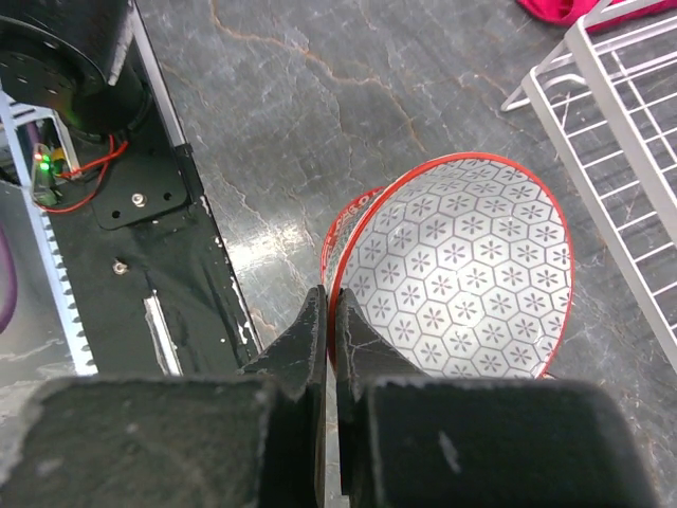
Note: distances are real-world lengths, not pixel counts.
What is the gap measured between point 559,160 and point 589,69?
0.375ft

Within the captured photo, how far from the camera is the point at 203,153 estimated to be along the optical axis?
0.33m

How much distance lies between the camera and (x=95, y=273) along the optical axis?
0.30 metres

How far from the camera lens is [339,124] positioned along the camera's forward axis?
1.136 feet

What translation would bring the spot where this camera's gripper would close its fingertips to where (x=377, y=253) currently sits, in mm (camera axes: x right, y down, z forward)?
(18, -18, 26)

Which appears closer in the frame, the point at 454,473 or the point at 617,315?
the point at 454,473

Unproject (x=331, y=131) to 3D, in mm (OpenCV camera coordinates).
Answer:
(-6, -103, 344)

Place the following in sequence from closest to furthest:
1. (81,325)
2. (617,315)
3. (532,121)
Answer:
(81,325)
(617,315)
(532,121)

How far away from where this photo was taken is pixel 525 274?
185 millimetres

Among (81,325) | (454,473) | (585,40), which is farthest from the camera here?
(81,325)

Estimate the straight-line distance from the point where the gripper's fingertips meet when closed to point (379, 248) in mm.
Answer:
38

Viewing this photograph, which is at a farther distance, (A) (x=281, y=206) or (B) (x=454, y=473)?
(A) (x=281, y=206)

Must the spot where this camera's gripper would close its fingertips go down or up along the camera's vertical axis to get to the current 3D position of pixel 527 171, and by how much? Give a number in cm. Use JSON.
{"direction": "up", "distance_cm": 5.0}

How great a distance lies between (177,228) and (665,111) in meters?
0.44

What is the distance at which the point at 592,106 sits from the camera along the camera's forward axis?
36.9 cm

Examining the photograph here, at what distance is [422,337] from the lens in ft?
0.59

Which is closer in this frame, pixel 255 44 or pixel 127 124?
pixel 127 124

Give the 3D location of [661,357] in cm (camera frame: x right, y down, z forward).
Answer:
(26.3, 8.3, 33.3)

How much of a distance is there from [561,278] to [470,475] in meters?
0.17

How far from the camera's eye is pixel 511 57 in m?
0.37

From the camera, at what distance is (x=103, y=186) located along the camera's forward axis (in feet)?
1.02

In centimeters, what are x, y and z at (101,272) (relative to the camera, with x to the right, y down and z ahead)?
(-17.6, 1.3, 30.4)

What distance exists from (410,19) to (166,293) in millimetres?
316

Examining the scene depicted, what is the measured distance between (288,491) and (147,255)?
0.30m

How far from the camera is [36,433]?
32 mm

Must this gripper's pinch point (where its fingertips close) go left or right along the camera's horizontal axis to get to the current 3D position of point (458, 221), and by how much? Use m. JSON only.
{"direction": "right", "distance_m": 0.055}

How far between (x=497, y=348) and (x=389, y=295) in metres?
0.05
